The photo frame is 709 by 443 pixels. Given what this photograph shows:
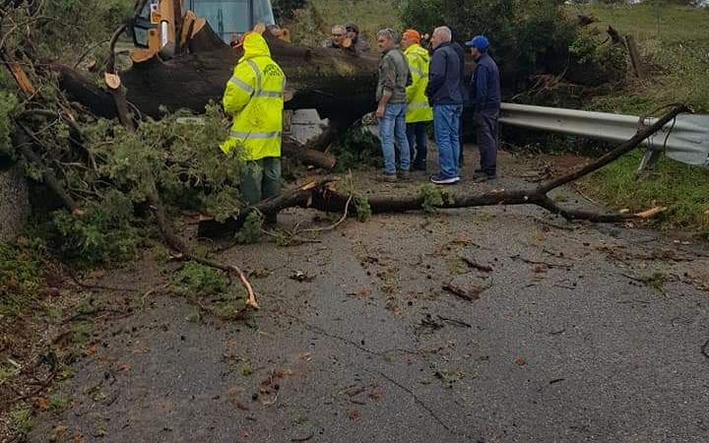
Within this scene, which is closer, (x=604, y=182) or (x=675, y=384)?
(x=675, y=384)

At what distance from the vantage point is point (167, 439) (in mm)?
3617

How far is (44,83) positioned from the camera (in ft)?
23.1

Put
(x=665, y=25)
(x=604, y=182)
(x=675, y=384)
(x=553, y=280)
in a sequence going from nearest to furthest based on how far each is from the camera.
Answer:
1. (x=675, y=384)
2. (x=553, y=280)
3. (x=604, y=182)
4. (x=665, y=25)

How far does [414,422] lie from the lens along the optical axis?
3.73 metres

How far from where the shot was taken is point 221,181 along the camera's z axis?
6785mm

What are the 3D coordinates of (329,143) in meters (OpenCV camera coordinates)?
(-0.37, -1.15, 11.02)

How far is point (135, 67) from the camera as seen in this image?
8320 mm

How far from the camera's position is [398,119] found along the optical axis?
10219 millimetres

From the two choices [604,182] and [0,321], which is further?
[604,182]

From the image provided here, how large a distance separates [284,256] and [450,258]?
144 centimetres

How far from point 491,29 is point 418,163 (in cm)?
281

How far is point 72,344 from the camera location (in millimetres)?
4738

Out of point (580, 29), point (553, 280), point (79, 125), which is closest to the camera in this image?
point (553, 280)

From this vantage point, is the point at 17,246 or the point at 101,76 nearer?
the point at 17,246

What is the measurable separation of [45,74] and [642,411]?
20.1 feet

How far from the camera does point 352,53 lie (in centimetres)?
1063

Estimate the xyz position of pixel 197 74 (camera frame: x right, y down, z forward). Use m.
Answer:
(-1.83, -1.72, 8.71)

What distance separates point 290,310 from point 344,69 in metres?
5.72

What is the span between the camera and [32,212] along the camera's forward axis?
6500mm

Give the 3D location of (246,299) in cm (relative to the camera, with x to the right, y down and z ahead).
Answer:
(-77, 56, 532)

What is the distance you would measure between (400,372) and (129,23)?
5.05 meters

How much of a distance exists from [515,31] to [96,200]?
302 inches
